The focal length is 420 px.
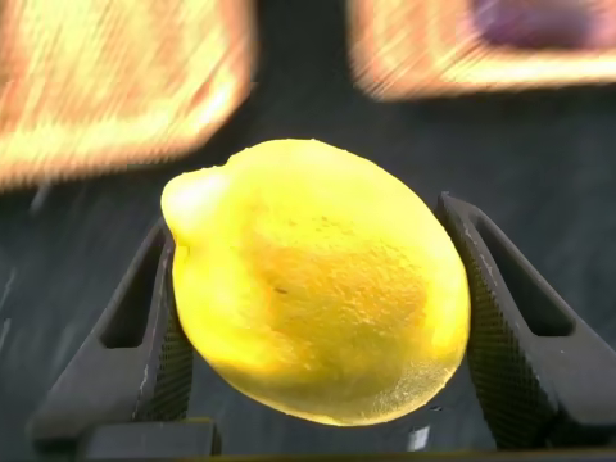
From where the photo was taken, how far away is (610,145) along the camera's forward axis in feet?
1.18

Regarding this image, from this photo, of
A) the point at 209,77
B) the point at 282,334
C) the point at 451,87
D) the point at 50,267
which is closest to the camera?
the point at 282,334

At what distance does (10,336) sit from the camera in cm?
19.4

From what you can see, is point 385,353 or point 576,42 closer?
point 385,353

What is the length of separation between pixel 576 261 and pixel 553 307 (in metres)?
0.34

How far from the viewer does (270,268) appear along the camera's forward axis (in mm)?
81

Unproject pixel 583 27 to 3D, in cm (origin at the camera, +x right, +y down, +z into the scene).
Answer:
(16.2, -12.0, 25.2)

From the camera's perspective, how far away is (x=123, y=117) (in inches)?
7.50

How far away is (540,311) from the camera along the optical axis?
87 mm

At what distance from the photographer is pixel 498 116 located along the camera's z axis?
11.81 inches

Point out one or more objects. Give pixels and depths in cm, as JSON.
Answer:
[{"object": "lemon", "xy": [317, 282], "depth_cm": 8.1}]

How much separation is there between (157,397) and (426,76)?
0.20 m

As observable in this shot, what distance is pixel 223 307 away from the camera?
0.08 meters

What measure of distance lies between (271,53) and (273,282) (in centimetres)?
17.6

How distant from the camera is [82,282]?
8.01 inches

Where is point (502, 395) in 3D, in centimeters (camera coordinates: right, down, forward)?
(3.9, 3.3, 8.5)

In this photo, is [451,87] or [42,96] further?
[451,87]

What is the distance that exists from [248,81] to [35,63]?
9.9 centimetres
